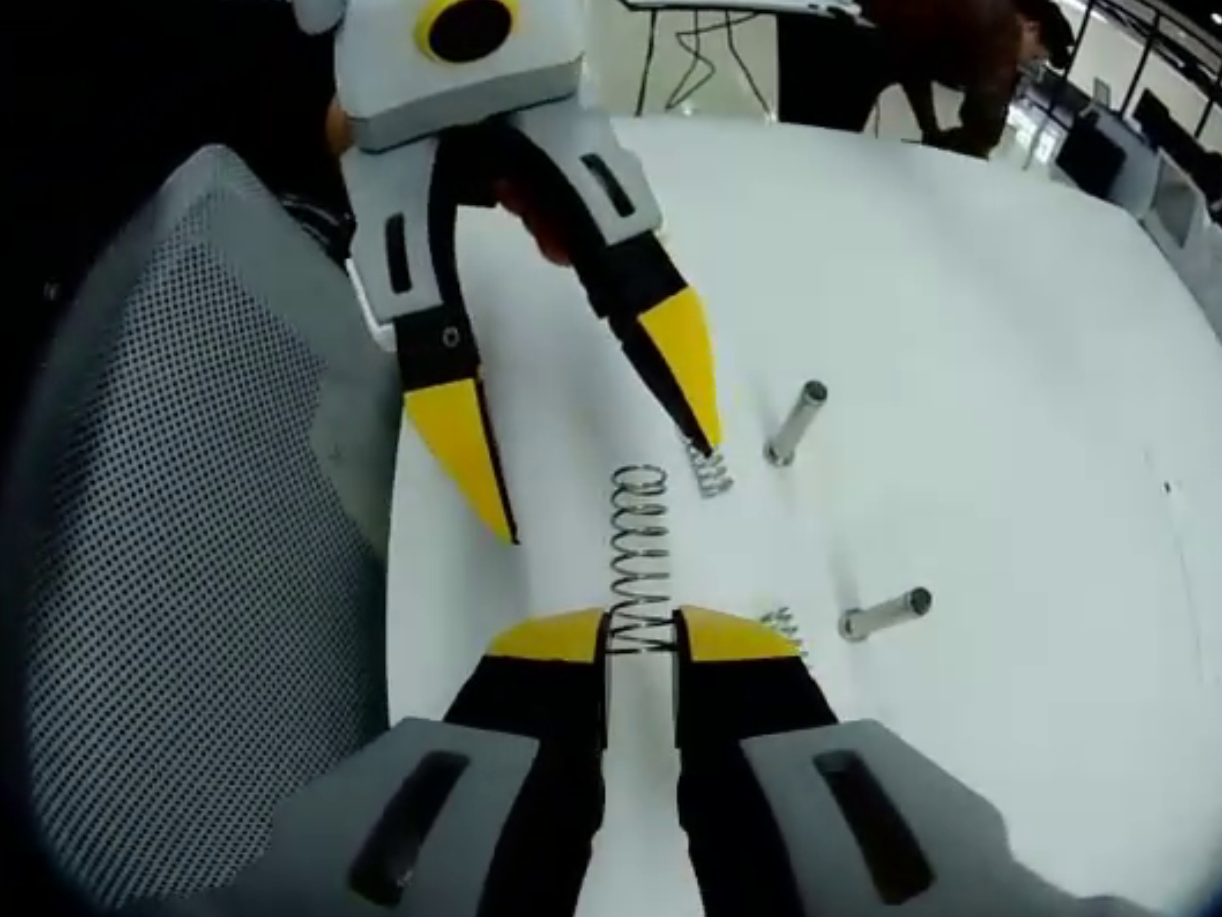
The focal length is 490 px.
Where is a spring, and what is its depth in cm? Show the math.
Location: (638, 500)
Opposite edges: (613, 560), (668, 557)
Apparent size = √((668 - 613)² + (560 - 557)²) = 55 px
Real size ≈ 2.5 cm
Depth = focal length × real size / apparent size = 490 × 2.5 / 55 = 22.3 cm
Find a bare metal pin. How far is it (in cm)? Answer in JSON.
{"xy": [814, 396], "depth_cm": 19.4}
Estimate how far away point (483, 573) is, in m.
0.208
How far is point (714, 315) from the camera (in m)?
0.299
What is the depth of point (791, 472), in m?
0.239
